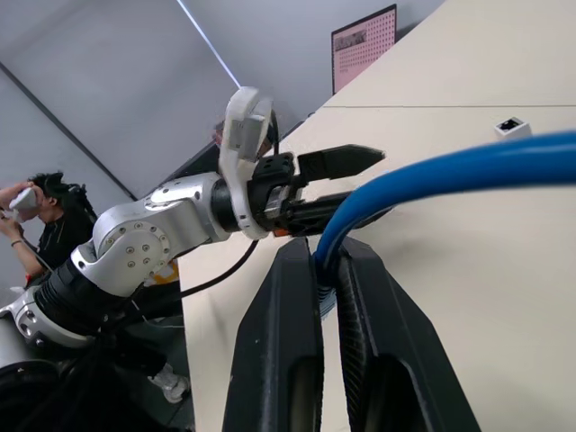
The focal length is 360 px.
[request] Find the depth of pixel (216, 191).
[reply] 27.3 cm
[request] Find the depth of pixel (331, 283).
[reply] 8.9 cm
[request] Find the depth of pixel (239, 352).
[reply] 6.3 cm
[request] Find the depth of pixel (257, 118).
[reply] 22.8 cm
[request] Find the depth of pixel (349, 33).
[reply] 104.8 cm
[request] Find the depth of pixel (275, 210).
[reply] 25.6 cm
